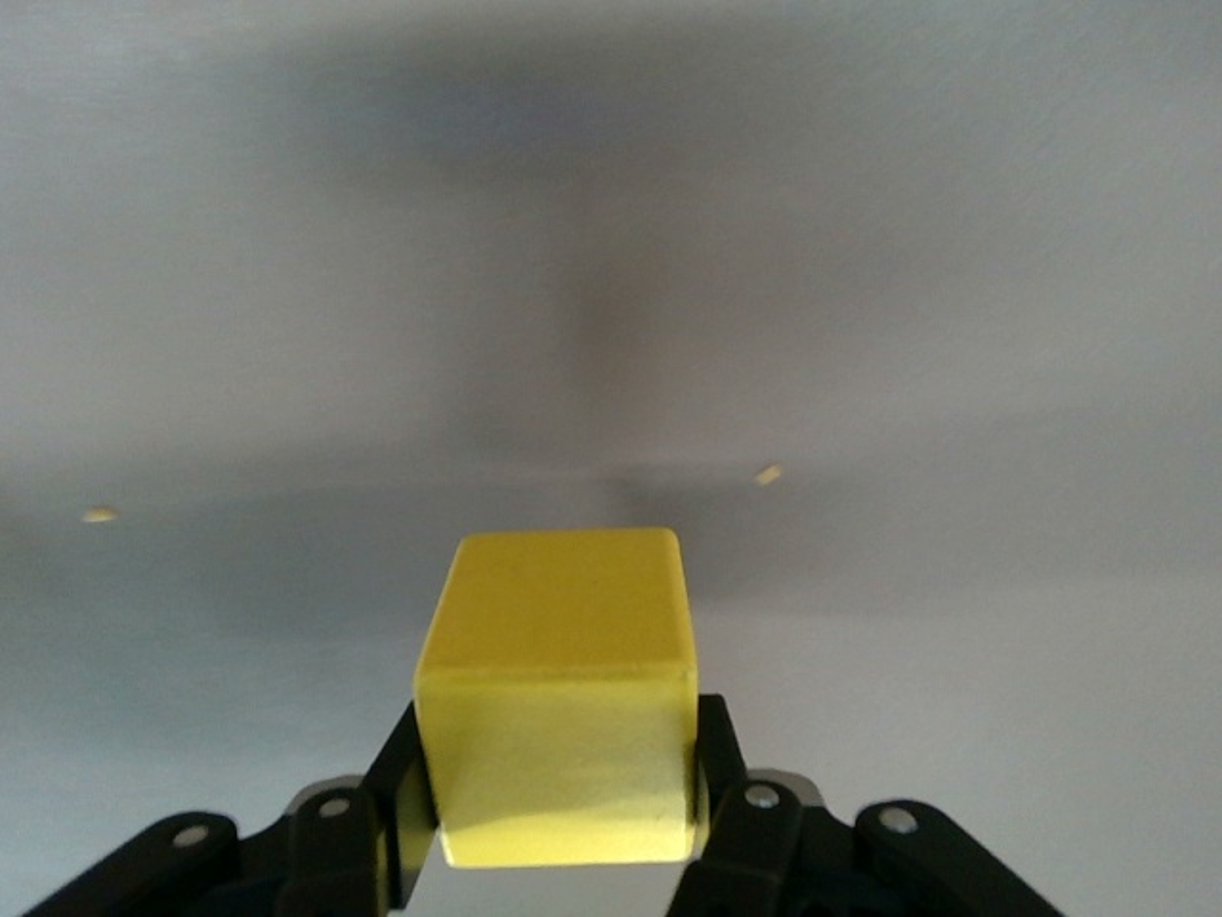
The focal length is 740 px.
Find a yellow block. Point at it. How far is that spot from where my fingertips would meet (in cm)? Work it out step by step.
Where the fingertips would meet: pixel (566, 730), depth ≈ 16.4 cm
Yellow block: pixel (558, 660), depth ≈ 12.9 cm
Forward = object depth - fingertip depth = 12.9 - 16.4 = -3.5 cm
Right of the fingertips ≈ 0.1 cm
Down from the fingertips ≈ -2.5 cm
Total distance = √(forward² + right² + down²) = √((-3.5)² + 0.1² + (-2.5)²) = 4.3 cm
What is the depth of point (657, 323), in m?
0.175
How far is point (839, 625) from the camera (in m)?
0.217
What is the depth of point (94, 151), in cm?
16.9
